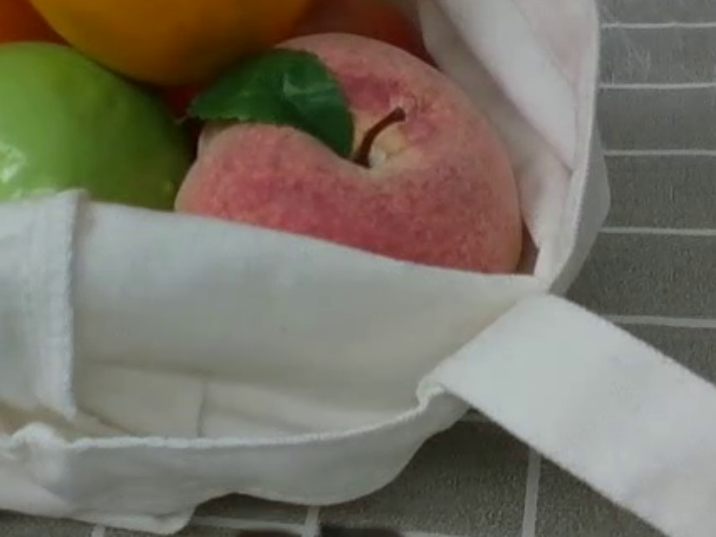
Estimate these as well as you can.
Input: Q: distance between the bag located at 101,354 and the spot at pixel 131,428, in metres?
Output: 0.017 metres
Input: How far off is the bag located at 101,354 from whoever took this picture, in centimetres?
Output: 28.2 centimetres
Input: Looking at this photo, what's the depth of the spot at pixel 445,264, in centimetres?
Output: 30.3 centimetres
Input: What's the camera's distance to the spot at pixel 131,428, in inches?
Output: 11.4 inches
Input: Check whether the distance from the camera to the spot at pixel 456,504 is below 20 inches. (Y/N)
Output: Y
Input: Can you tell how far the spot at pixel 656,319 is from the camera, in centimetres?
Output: 35.9 centimetres
